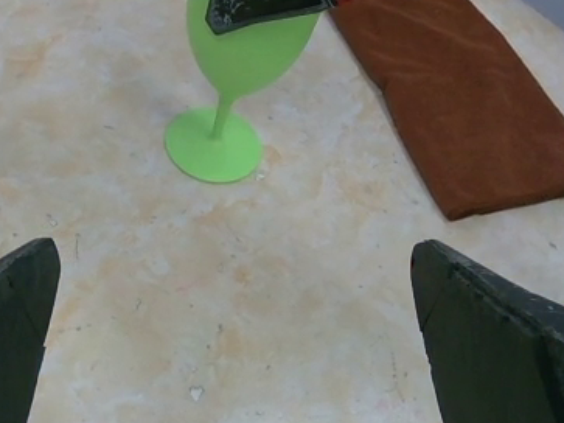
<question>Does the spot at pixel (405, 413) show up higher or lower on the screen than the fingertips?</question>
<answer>In the camera image, the spot at pixel (405, 413) appears lower than the fingertips.</answer>
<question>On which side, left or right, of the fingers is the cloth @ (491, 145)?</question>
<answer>I'm going with right.</answer>
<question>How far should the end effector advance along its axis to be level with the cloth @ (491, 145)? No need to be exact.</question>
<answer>Close to 28 cm.</answer>
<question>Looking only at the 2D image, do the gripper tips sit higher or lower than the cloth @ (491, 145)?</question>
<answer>In the 2D image, the gripper tips appear lower than the cloth @ (491, 145).</answer>
